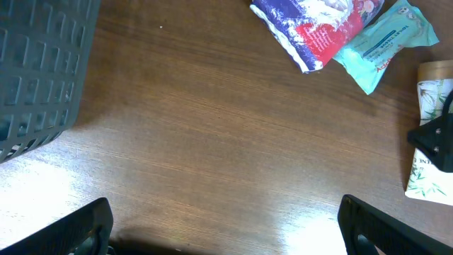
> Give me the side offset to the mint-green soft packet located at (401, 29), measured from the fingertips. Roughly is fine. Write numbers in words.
Nine inches to the right
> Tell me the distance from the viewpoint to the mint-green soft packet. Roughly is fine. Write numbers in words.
Twelve inches
